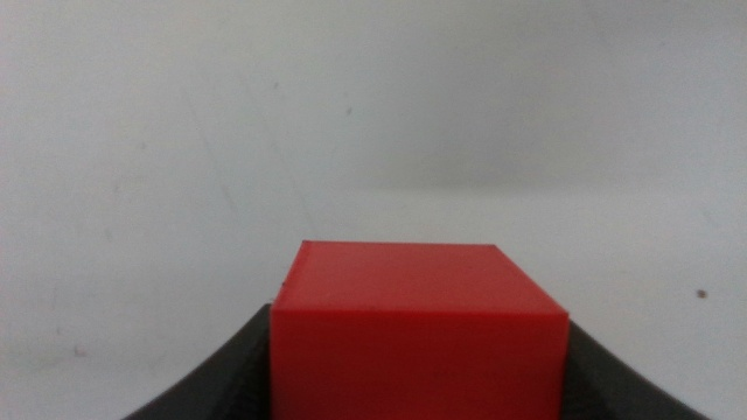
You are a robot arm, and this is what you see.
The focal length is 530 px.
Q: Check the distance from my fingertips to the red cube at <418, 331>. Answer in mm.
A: 23 millimetres, roughly.
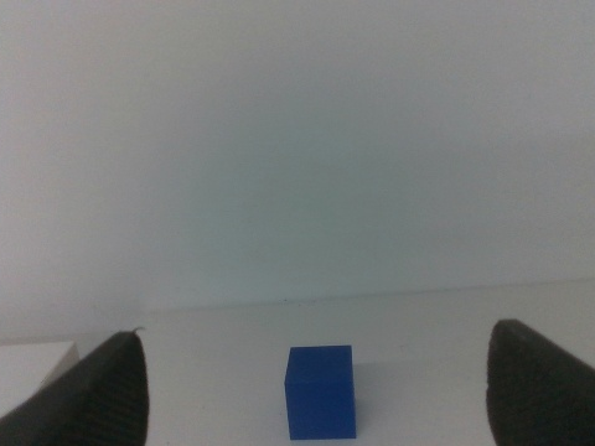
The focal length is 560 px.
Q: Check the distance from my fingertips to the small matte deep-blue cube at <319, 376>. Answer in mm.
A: 308 millimetres, roughly.
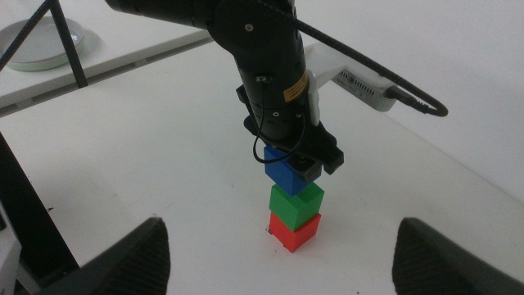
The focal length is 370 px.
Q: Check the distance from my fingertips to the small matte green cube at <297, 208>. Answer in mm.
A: 342 millimetres, roughly.
